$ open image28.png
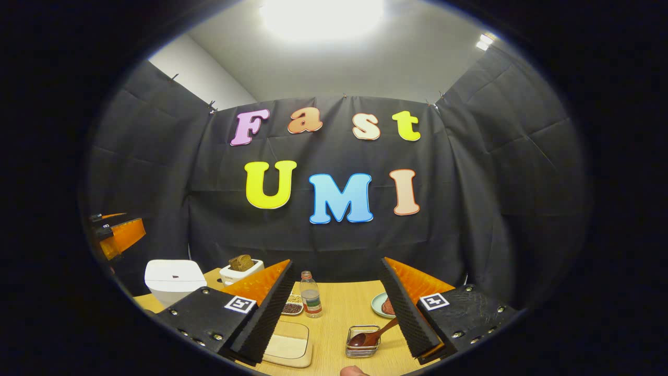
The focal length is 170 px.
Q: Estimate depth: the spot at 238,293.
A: Measured from the camera, the spot at 238,293 is 7.5 centimetres away.
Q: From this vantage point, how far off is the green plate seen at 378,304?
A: The estimated depth of the green plate seen at 378,304 from the camera is 46.9 centimetres.
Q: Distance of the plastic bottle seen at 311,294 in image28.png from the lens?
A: Measured from the camera, the plastic bottle seen at 311,294 in image28.png is 41.9 centimetres away.
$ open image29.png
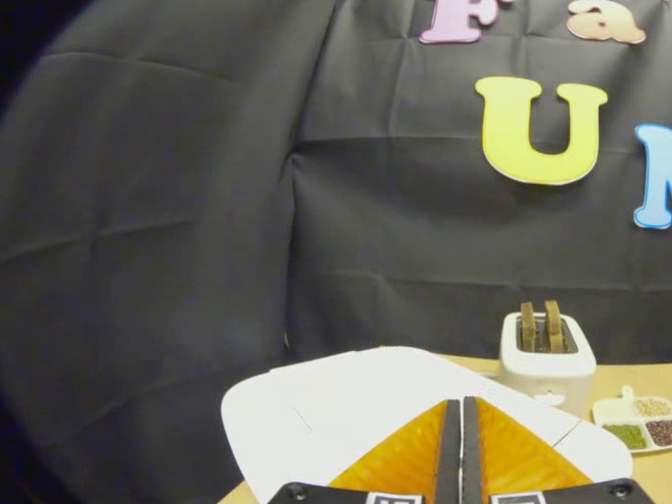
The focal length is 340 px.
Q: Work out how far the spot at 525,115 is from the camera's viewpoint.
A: The spot at 525,115 lies at roughly 65.0 centimetres from the camera.
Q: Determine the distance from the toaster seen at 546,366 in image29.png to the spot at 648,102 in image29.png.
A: Straight-line distance, the toaster seen at 546,366 in image29.png to the spot at 648,102 in image29.png: 86.5 centimetres.
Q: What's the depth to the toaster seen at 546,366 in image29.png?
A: From the lens, the toaster seen at 546,366 in image29.png is about 29.9 centimetres away.
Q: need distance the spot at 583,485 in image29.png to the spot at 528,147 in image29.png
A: Straight-line distance, the spot at 583,485 in image29.png to the spot at 528,147 in image29.png: 80.5 centimetres.
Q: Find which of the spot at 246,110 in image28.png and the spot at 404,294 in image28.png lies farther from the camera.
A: Seen from the camera, of the spot at 246,110 in image28.png and the spot at 404,294 in image28.png the further one is the spot at 246,110 in image28.png.
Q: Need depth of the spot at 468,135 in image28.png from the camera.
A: The spot at 468,135 in image28.png lies at roughly 86.7 centimetres from the camera.
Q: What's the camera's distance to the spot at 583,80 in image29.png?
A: The z-distance from the camera to the spot at 583,80 in image29.png is 58.2 centimetres.
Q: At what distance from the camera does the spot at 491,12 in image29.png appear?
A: In camera coordinates, the spot at 491,12 in image29.png has a depth of 69.3 centimetres.
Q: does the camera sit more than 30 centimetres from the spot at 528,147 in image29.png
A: yes
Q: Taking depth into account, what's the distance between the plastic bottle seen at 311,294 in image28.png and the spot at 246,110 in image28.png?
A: distance from the plastic bottle seen at 311,294 in image28.png to the spot at 246,110 in image28.png is roughly 152.3 centimetres
